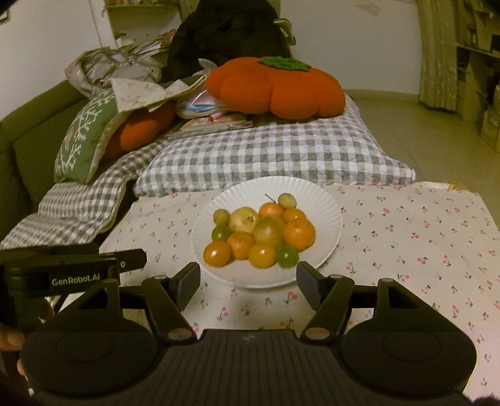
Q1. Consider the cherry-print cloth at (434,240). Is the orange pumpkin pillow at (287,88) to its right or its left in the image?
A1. Left

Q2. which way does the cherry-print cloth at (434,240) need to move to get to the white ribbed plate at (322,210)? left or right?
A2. Left

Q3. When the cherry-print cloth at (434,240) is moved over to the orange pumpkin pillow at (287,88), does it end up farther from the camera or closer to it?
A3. Farther

